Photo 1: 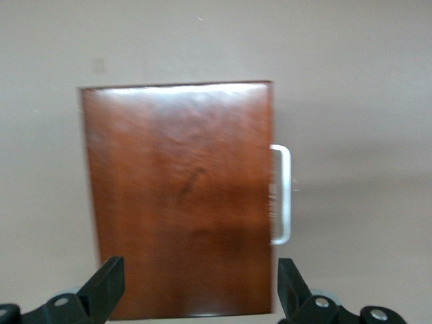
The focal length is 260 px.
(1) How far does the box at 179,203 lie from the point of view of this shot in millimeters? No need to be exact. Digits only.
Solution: 367
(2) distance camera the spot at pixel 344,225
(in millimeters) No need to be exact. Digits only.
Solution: 595
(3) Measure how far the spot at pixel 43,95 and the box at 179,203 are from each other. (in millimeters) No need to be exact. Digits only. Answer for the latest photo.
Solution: 410
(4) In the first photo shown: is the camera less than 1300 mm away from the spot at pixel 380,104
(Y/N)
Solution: Y
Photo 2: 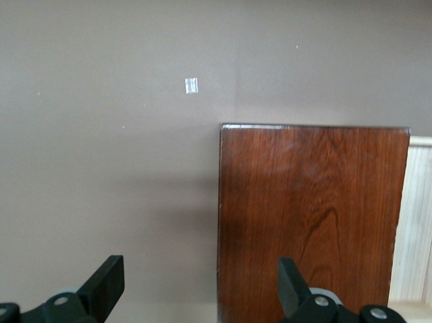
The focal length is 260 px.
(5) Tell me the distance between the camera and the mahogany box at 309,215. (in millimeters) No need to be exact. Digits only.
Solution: 364
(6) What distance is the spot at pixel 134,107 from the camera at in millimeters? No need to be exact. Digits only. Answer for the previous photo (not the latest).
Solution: 346
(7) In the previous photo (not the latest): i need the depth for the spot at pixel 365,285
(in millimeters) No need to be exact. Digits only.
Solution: 619
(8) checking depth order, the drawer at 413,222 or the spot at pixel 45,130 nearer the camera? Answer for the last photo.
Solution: drawer at 413,222
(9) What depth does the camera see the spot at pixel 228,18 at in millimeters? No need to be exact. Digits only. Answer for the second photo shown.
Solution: 516
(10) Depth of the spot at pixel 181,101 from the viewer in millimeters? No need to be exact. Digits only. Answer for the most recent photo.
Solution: 539
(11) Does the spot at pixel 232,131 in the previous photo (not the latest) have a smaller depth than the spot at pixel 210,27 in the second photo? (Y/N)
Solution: Y
